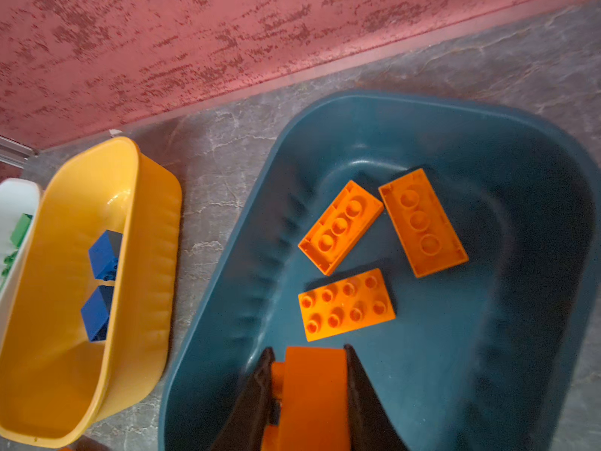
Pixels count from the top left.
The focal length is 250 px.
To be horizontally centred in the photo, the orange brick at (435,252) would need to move left.
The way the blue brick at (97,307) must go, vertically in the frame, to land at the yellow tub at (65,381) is down.
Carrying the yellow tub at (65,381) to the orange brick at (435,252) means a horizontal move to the right in the frame.
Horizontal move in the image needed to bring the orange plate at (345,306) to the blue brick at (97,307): left.
